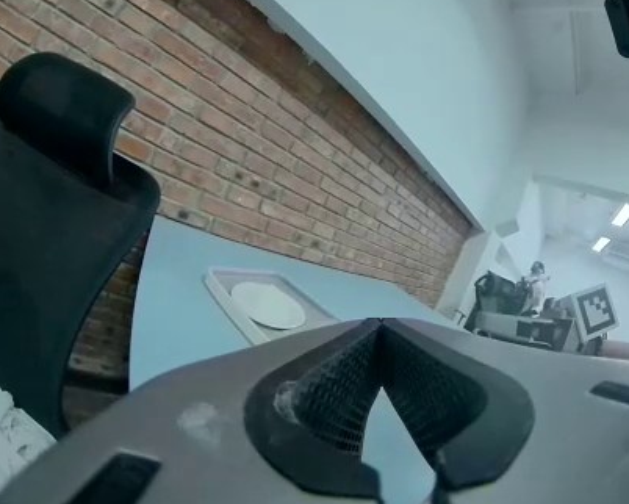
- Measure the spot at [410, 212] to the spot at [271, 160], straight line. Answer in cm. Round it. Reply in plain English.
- The vector from the spot at [410, 212] to the spot at [271, 160] has a length of 86 cm.
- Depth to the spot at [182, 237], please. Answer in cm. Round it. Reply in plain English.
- The spot at [182, 237] appears at a camera distance of 64 cm.
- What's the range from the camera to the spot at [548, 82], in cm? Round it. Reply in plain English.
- The distance between the lens and the spot at [548, 82] is 115 cm.
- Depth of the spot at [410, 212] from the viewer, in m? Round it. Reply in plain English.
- The camera is separated from the spot at [410, 212] by 1.27 m.
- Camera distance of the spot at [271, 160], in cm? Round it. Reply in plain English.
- The spot at [271, 160] is at a depth of 78 cm.
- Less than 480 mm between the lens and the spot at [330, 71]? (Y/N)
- N.
